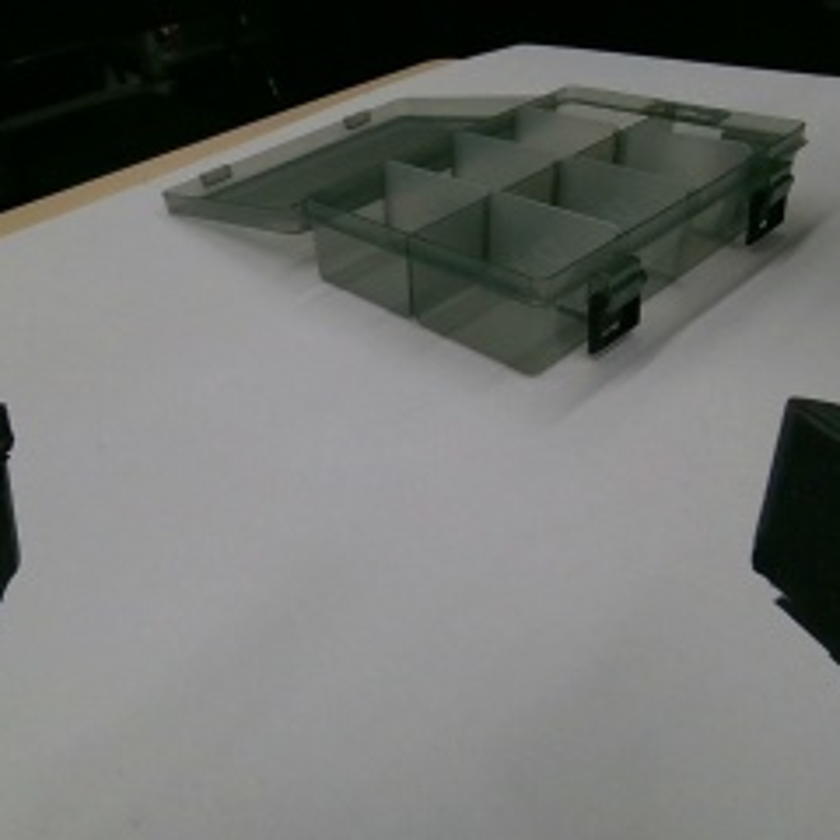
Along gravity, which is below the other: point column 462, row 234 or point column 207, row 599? point column 207, row 599
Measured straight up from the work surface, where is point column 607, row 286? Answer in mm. 31
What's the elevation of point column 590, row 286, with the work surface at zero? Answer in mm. 31
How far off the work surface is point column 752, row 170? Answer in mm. 39
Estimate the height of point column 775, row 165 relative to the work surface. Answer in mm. 37
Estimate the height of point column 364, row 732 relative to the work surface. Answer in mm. 0
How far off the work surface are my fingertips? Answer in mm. 93
